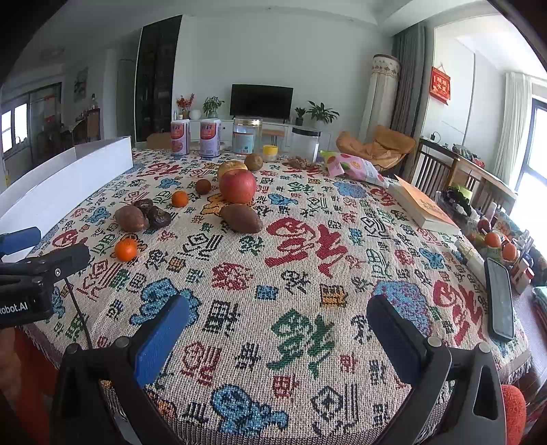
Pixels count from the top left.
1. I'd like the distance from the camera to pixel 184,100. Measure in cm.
That's 253.4 centimetres.
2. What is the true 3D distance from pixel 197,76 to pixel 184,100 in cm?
About 43.4 centimetres, straight-line.
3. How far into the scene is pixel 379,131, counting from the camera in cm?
211.9 centimetres or so.
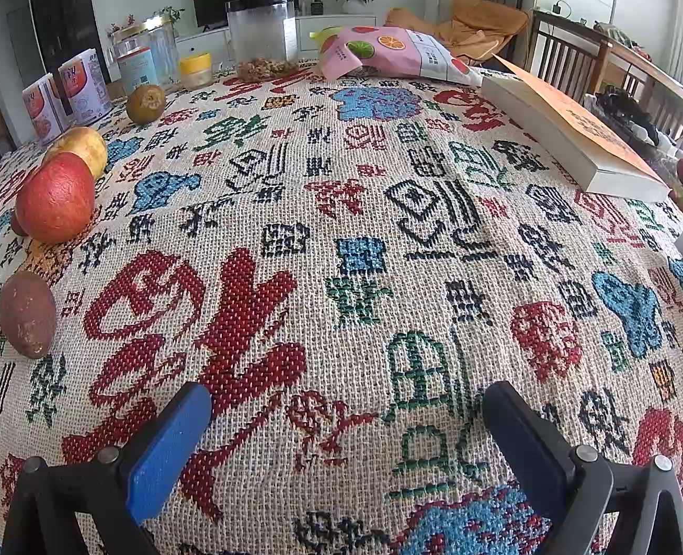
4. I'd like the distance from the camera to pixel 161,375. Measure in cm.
That's 11.5 centimetres.
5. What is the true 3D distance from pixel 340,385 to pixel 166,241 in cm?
About 12.3 centimetres, straight-line.
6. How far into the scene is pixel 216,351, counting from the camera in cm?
12.2 centimetres or so.
